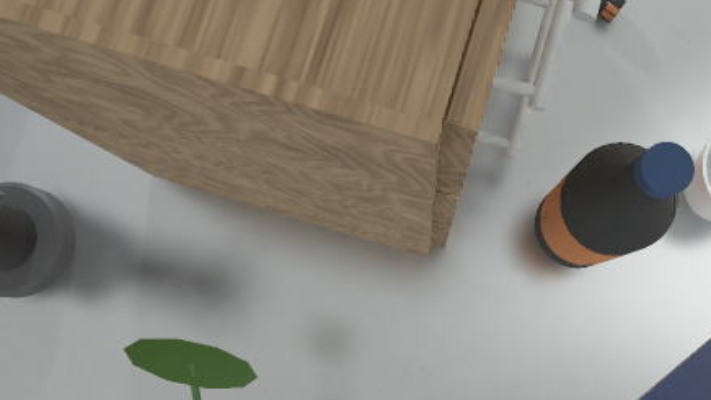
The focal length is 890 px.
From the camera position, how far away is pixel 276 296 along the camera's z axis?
793 millimetres

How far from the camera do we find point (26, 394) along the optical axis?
31.44 inches

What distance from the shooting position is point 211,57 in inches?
11.54

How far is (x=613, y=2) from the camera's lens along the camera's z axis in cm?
78.0

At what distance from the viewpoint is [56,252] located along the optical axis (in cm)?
77.9

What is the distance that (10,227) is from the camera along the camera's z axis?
0.73m

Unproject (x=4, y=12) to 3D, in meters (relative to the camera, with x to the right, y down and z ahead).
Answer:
(-0.114, -0.062, 0.300)

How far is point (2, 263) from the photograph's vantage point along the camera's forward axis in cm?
74.7

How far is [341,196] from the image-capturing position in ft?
1.70
